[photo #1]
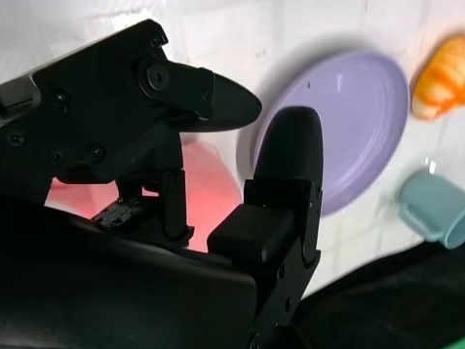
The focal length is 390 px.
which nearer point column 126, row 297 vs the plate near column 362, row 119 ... Point column 126, row 297.
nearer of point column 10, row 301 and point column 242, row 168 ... Point column 10, row 301.
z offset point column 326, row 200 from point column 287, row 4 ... 5.5 inches.
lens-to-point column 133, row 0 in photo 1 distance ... 10.1 inches.
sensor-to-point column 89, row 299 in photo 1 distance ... 2.4 inches.
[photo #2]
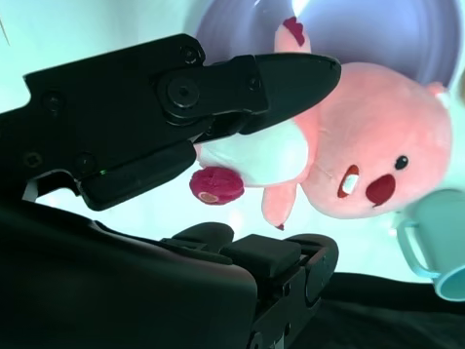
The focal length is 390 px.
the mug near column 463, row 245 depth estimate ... 13.1 inches.
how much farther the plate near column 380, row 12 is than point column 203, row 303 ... 7.4 inches.
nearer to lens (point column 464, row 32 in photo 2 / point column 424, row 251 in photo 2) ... Point column 464, row 32 in photo 2.
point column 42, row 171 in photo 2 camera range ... 2.9 inches.
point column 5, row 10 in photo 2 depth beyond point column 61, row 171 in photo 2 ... 7.4 inches.
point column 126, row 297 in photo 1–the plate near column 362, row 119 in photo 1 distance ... 15.4 inches.
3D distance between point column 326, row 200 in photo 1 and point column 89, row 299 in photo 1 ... 16.1 inches.
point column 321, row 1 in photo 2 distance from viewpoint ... 10.2 inches.
